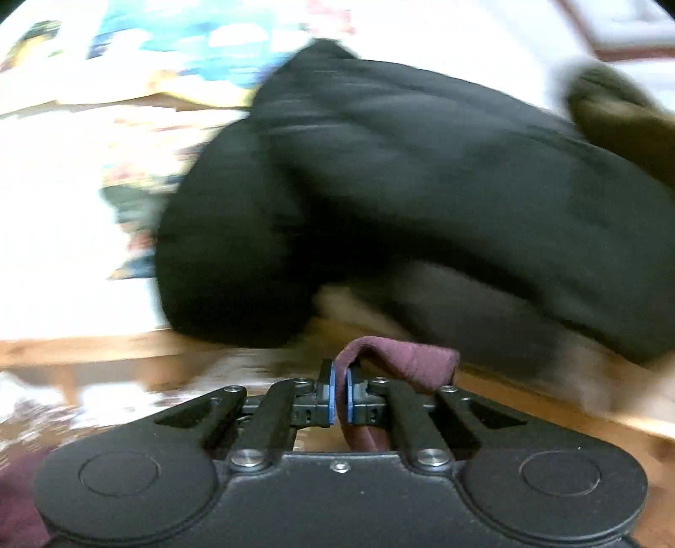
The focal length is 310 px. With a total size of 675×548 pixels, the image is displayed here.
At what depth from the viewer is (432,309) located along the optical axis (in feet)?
0.928

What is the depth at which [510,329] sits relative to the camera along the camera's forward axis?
212 mm

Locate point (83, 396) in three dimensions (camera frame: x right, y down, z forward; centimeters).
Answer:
(-50.3, 20.6, 43.5)

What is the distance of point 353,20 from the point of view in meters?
0.575

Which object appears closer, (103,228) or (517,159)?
(517,159)

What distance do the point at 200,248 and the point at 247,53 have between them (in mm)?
573

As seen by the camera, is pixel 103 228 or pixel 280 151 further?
pixel 103 228

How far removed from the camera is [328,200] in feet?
0.859

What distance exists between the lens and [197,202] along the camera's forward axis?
0.295 metres

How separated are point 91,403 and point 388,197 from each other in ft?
2.112

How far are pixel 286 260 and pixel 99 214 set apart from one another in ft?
1.538

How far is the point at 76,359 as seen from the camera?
0.421 m

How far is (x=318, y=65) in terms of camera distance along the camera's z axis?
0.390 metres

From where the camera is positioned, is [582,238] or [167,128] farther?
[167,128]

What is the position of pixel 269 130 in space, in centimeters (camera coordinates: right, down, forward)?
(-8.2, -18.2, 32.0)

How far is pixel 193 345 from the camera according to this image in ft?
1.770

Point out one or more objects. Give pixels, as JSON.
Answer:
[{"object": "maroon garment", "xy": [404, 358]}]

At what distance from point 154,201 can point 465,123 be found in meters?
0.569
